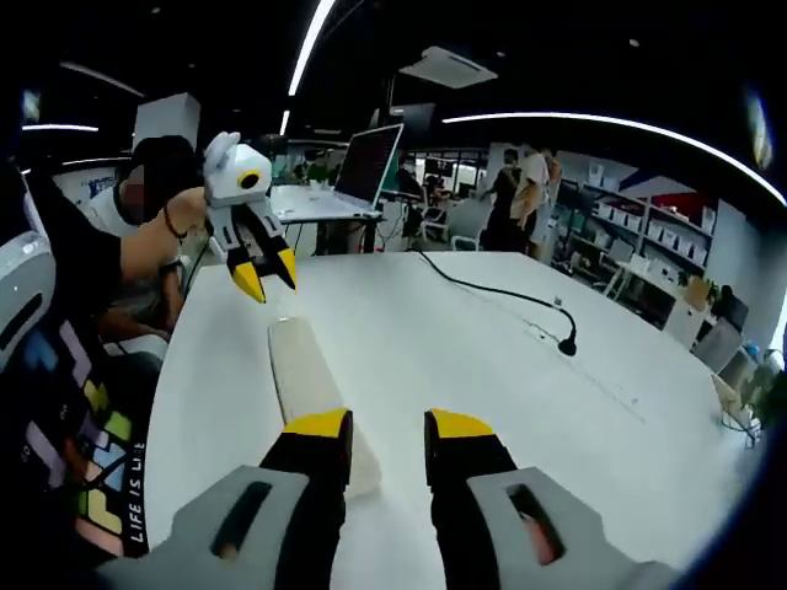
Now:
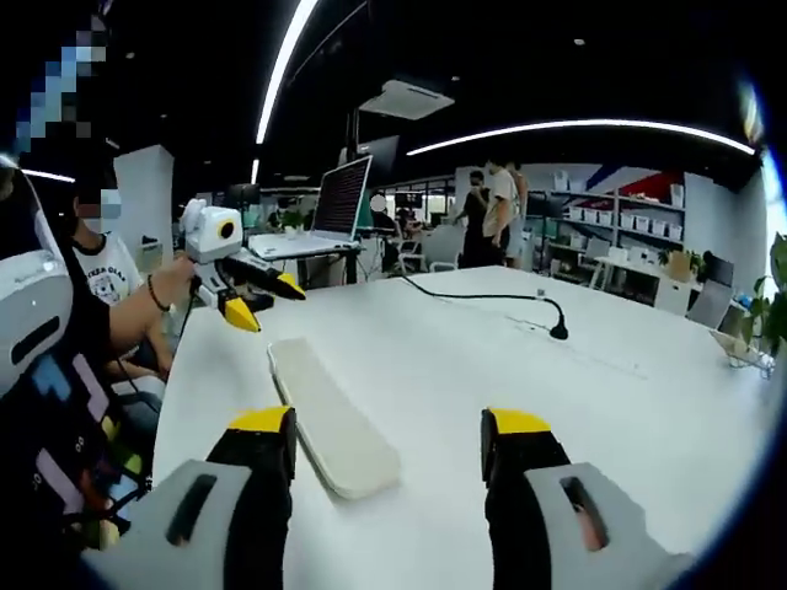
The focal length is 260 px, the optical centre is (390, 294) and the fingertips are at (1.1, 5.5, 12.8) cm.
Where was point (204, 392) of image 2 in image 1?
[202, 366]
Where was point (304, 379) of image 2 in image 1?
[299, 363]
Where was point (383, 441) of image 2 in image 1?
[364, 443]
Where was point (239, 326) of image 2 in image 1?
[245, 292]
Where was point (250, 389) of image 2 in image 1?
[247, 368]
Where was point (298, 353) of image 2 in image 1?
[297, 334]
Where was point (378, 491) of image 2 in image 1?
[357, 497]
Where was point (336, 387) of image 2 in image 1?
[329, 377]
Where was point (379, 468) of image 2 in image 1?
[358, 473]
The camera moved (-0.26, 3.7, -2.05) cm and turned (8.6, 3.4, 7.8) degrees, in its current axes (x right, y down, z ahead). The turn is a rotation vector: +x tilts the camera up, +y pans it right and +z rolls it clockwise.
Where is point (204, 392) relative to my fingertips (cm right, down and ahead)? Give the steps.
In image 1: (202, 366)
Lens distortion: large, but it mostly cancels out here
Without the rotation = (202, 366) rotated by (-8.6, -3.4, -7.8) degrees = (180, 444)
Parallax in y = 444 − 392 = 52 px
Pixels from centre = 444 − 294 = 150 px
Depth = (focal length × move down − pixels from centre × move ahead) ÷ parallax = (260 × 3.7 − 150 × (-2.05)) ÷ 52 = (962 − (-307.5)) ÷ 52 = 1269.5 ÷ 52 = 24.4 cm
Right of the camera ≈ -23.0 cm
Down from the camera ≈ 12.1 cm
Offset = (right, down, depth) − fingertips = (-23.0, 12.1, 24.4) − (1.1, 5.5, 12.8) = (-24.1, 6.6, 11.6) cm
Between the fingers? no
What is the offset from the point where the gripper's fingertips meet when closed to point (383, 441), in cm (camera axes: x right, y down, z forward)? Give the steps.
In image 1: (364, 443)
Lens distortion: too large to triangulate
Depth ≈ 17.2 cm
Right of the camera ≈ -0.6 cm
Down from the camera ≈ 11.0 cm
Offset = (right, down, depth) − fingertips = (-0.6, 11.0, 17.2) − (1.1, 5.5, 12.8) = (-1.7, 5.5, 4.4) cm
Between the fingers? no
